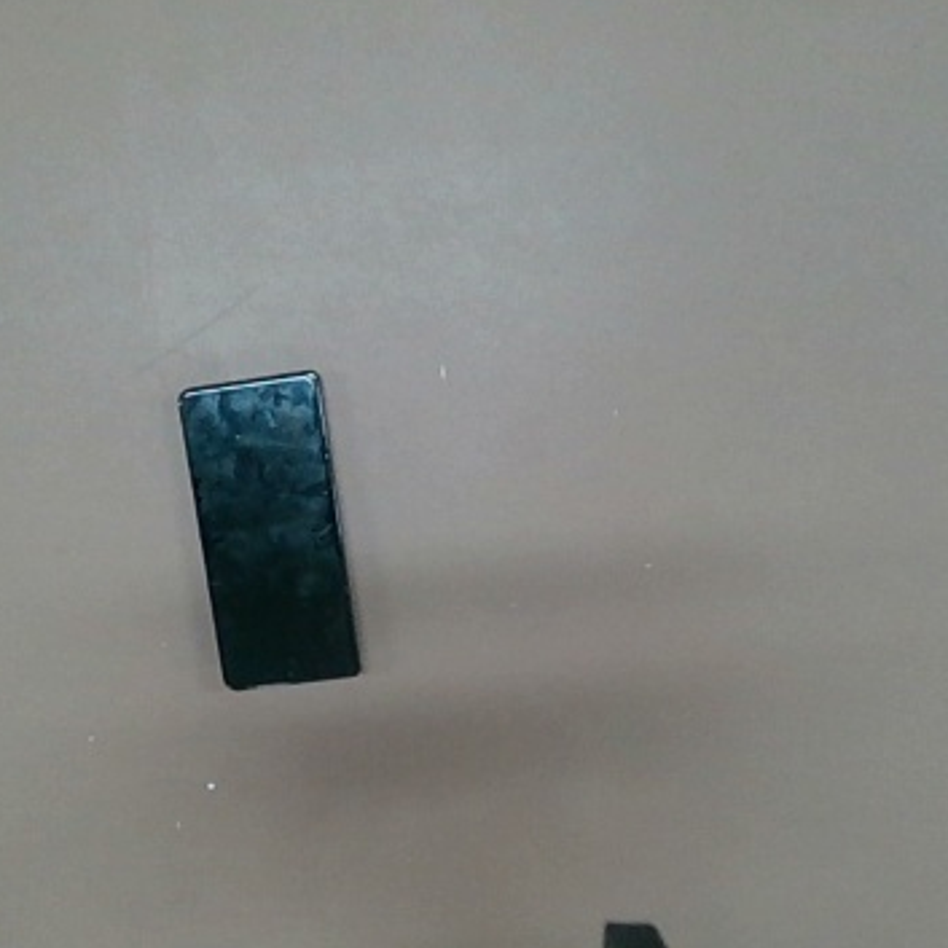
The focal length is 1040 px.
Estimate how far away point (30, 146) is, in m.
0.510
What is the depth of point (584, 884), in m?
0.566
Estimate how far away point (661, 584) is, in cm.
53.9
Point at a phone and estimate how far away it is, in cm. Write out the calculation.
Pixel: (256, 444)
Edge pixels: (248, 382), (290, 680)
Apparent span = √((290 − 248)² + (680 − 382)²) = 301 px
Actual span ≈ 15.5 cm
Distance = focal length × actual span / apparent span = 1040 × 15.5 / 301 = 53.6 cm
